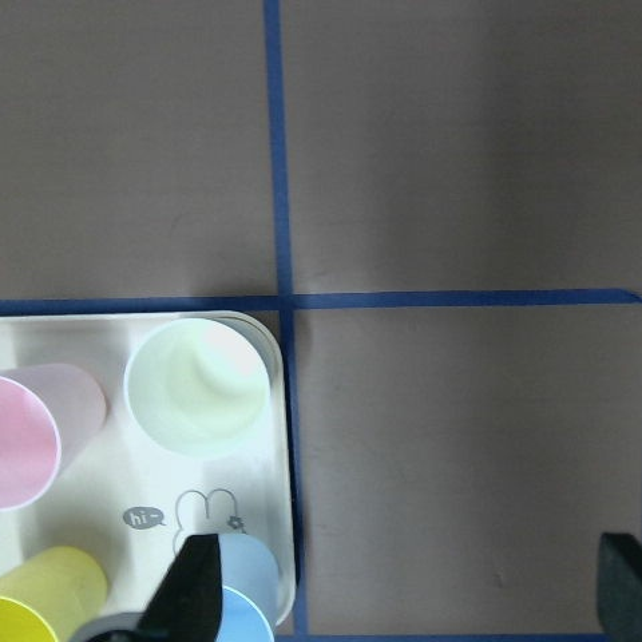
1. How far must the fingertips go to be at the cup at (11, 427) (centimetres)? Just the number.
32.5
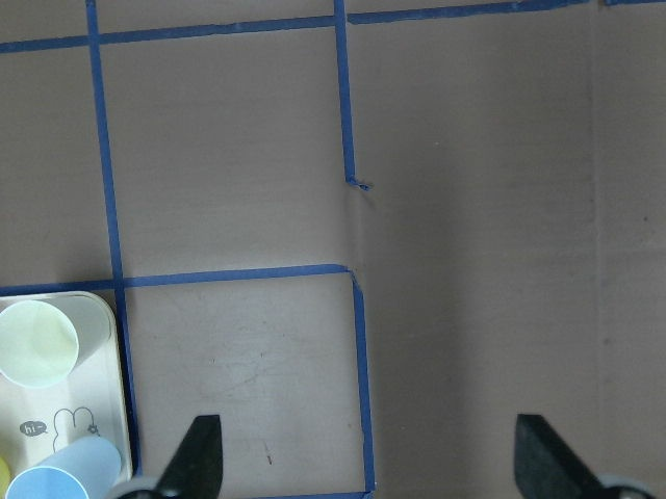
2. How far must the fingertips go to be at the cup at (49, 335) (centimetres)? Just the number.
44.6
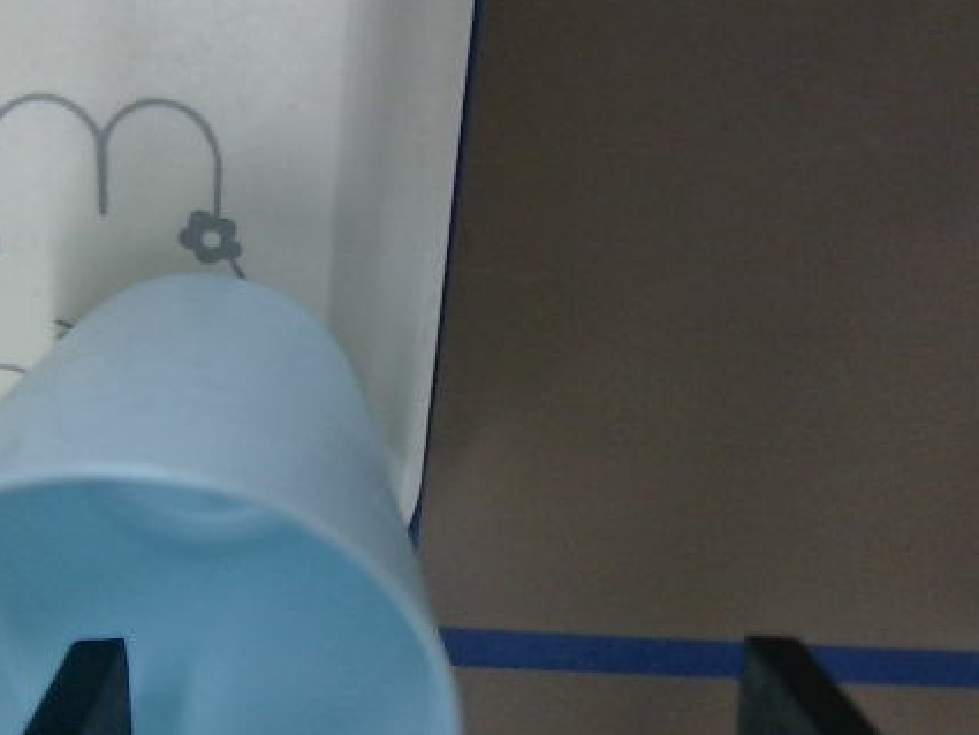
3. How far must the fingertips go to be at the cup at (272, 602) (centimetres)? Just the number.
3.6
